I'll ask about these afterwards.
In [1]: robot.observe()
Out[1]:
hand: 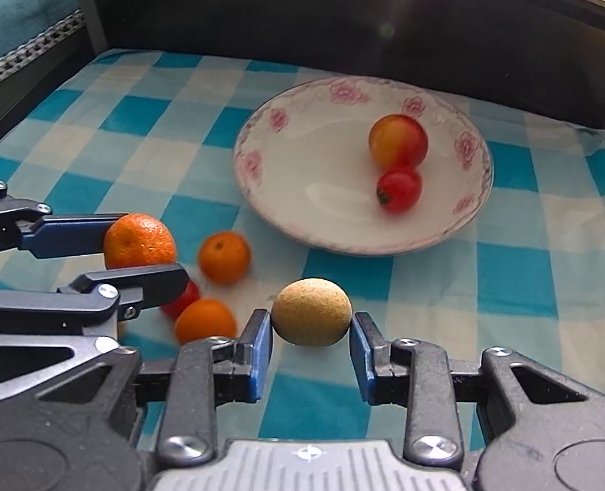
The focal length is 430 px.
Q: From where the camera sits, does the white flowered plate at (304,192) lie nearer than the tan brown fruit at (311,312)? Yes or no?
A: No.
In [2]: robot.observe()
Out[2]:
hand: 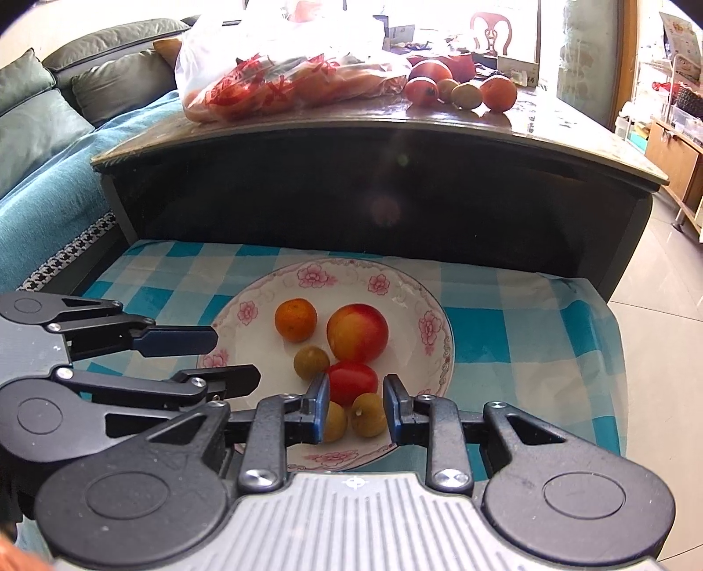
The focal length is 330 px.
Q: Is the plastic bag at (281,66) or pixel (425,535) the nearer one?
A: pixel (425,535)
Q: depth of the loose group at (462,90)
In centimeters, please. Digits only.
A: 22.0
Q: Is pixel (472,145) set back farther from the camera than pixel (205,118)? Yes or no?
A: No.
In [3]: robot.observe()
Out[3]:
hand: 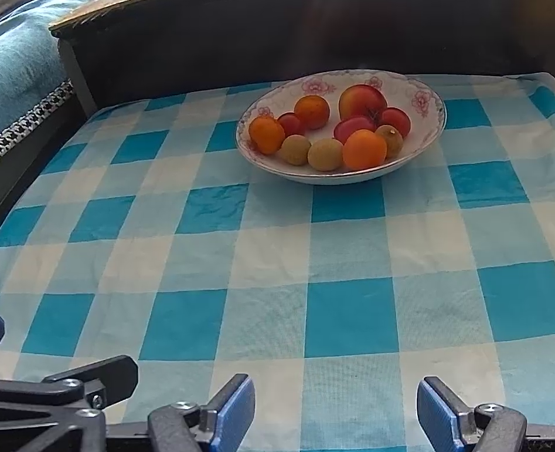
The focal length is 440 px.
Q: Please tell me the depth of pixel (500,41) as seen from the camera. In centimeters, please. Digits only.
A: 38.4
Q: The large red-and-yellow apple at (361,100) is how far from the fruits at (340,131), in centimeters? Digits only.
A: 3.6
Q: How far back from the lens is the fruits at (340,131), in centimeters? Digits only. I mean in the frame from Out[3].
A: 33.8
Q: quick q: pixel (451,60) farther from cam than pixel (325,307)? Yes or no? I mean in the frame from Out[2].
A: Yes.
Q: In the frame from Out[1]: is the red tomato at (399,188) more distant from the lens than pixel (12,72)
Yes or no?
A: No.
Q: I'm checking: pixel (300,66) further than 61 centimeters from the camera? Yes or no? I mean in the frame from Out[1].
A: No.
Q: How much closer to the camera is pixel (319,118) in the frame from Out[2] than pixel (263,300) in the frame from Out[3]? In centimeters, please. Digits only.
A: 5.4
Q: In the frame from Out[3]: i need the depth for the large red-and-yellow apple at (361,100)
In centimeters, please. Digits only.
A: 34.6
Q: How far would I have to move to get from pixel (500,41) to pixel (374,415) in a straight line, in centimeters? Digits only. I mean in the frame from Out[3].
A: 38.9
